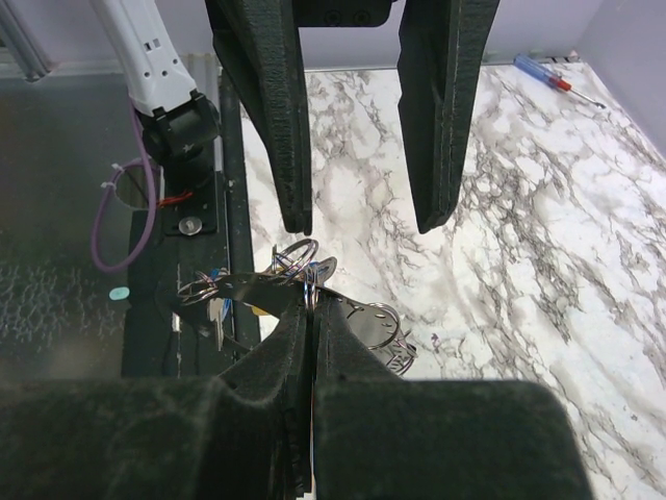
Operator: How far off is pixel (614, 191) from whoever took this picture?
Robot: Maybe 64.8 cm.
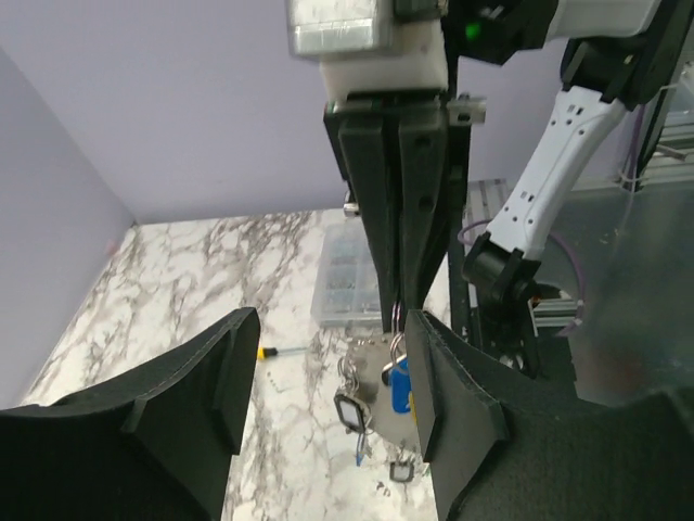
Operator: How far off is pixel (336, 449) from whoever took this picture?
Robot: Maybe 55.0 cm.
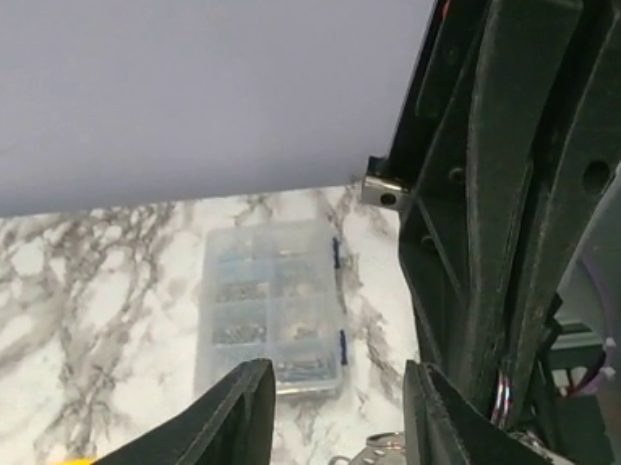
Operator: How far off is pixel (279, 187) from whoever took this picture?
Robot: Maybe 82.6 cm.
